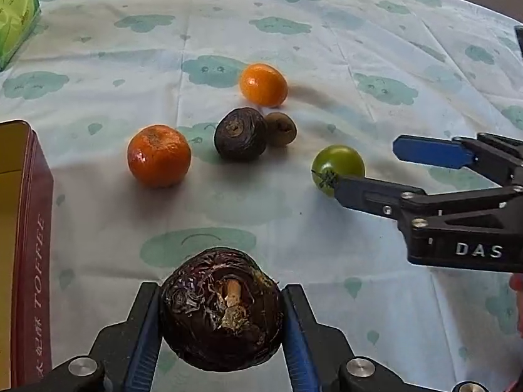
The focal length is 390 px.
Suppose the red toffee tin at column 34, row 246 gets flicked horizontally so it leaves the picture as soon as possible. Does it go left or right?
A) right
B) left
B
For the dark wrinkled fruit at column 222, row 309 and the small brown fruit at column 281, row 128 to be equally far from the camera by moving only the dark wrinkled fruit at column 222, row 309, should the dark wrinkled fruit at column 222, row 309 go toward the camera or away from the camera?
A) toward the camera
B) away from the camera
B
